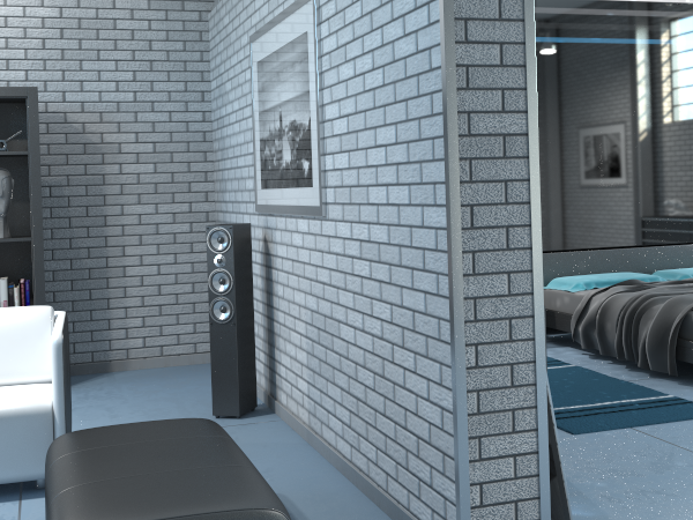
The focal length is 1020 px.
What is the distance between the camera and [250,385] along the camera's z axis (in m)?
5.74

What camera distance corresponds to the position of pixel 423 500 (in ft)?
11.5

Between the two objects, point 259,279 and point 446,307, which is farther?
point 259,279

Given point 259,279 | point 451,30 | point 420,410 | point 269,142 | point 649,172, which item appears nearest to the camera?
point 451,30

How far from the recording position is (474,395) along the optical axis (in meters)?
3.18

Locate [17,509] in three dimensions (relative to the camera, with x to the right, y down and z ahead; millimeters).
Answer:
(-1292, 978, 4211)

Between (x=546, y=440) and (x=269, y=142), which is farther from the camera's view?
(x=269, y=142)

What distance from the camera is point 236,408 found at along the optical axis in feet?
18.4

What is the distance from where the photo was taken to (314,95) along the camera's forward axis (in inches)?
179

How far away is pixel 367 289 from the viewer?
3996 mm

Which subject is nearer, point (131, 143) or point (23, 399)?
point (23, 399)

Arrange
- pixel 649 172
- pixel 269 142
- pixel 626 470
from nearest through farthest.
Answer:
pixel 626 470 < pixel 269 142 < pixel 649 172

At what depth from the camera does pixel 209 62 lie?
7.37m

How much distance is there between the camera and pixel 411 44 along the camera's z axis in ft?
11.1

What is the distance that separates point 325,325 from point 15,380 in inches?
57.7

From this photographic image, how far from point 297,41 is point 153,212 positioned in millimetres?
2843

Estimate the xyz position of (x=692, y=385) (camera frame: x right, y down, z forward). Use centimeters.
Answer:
(203, 74, 594)

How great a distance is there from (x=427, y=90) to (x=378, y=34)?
21.6 inches

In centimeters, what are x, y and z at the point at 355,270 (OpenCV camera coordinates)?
(4, 4, 415)

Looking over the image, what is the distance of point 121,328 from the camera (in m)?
7.31

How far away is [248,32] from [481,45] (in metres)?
3.09

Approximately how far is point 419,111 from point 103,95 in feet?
14.3

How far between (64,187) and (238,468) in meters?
4.27
